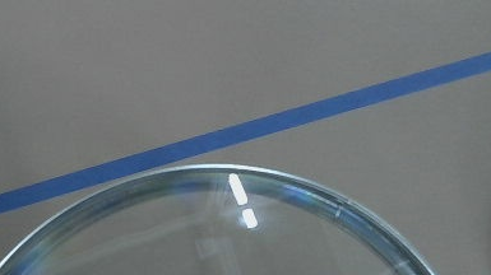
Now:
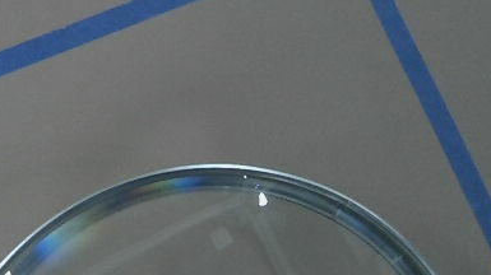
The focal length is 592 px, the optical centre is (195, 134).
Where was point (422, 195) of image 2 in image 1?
out of view
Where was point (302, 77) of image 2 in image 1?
out of view
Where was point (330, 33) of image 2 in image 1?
out of view
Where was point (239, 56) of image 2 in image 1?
out of view
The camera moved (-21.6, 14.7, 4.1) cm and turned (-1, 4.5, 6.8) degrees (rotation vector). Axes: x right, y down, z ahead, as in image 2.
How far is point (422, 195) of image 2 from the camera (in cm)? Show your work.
Same point in image 1: out of view, so can't triangulate
Estimated depth ≈ 25.3 cm
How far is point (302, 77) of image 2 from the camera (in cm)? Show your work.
Same point in image 1: out of view, so can't triangulate
Estimated depth ≈ 25.5 cm
